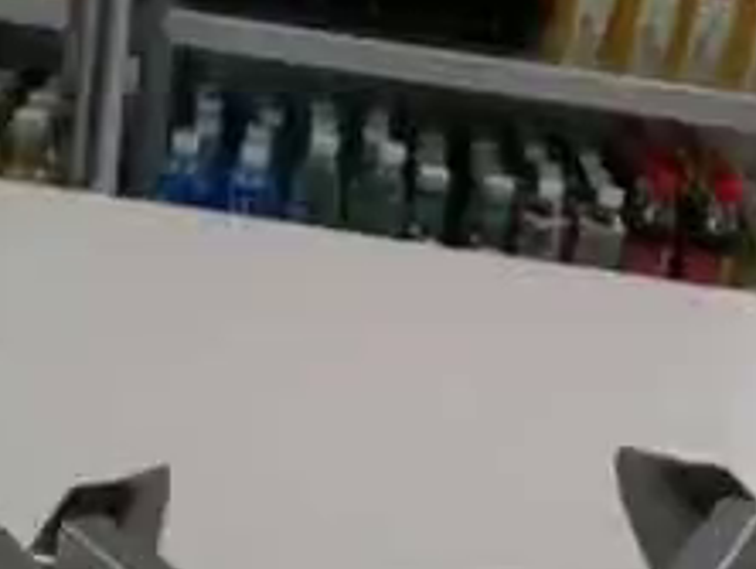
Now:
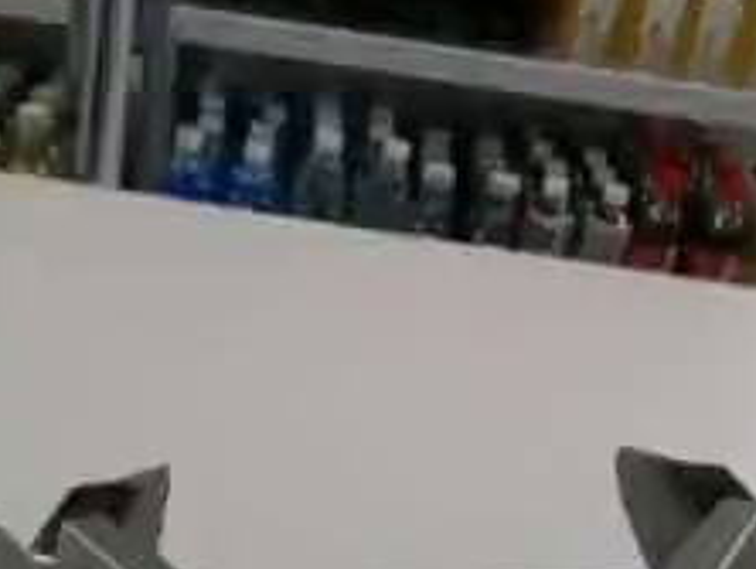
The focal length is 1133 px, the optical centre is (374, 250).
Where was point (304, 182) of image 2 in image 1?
[301, 184]
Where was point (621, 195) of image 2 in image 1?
[615, 197]
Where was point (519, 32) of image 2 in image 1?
[513, 35]
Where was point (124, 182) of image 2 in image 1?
[120, 186]
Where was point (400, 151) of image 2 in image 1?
[395, 154]
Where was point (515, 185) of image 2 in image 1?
[510, 187]
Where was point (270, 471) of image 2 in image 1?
[261, 475]
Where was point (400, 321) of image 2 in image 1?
[391, 326]
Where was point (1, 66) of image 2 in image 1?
out of view
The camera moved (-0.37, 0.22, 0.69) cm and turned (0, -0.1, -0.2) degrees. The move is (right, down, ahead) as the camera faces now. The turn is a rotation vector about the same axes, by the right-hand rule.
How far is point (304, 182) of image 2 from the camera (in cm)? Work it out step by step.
Same point in image 1: (301, 184)
Lens distortion: small
Corrected for the turn = (301, 184) rotated by (0, 0.1, 0.2) degrees = (303, 184)
Shift in y = 184 - 182 = 2 px, too small to triangulate
Depth by eye ≈ 134.7 cm
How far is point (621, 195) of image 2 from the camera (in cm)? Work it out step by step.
Same point in image 1: (615, 197)
Lens distortion: small
Corrected for the turn = (615, 197) rotated by (0, 0.1, 0.2) degrees = (617, 198)
Shift in x = 617 - 621 = -4 px, too small to triangulate
Depth by eye ≈ 137.0 cm
